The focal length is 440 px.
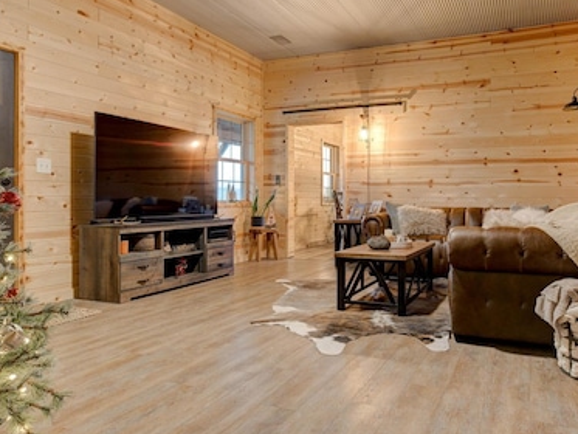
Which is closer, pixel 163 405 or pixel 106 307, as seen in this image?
pixel 163 405

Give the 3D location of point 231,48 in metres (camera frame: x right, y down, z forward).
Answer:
(-0.77, -2.37, 6.36)

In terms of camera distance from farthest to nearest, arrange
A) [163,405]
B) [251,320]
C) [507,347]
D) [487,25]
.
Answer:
[487,25], [251,320], [507,347], [163,405]

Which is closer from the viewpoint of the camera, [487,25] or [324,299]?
[324,299]

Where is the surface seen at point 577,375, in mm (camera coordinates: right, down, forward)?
(1425, 786, 2049)

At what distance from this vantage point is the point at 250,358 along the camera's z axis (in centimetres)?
260

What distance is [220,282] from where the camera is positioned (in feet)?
16.5

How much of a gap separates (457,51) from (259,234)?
12.6 feet

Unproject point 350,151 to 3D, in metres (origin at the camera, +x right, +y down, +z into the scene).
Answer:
(0.95, -0.99, 6.55)

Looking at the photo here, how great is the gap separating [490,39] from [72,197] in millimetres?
5266

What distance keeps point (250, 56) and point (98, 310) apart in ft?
14.4

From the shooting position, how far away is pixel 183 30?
553cm

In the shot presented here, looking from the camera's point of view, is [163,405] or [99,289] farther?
[99,289]

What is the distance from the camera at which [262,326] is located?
10.7 feet

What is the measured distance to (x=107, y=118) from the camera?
4342mm

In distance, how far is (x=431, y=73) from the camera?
19.6 ft

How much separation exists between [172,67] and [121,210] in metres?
1.96

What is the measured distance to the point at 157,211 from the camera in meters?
4.74

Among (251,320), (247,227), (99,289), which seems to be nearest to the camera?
(251,320)

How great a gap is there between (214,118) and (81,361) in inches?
159

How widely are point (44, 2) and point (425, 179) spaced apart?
15.2 ft

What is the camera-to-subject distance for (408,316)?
331 centimetres

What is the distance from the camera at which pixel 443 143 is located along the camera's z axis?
5899mm
